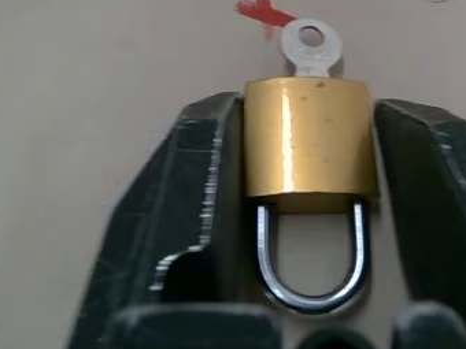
> Would the padlock make it through a 5 cm-wide passage?
Yes.
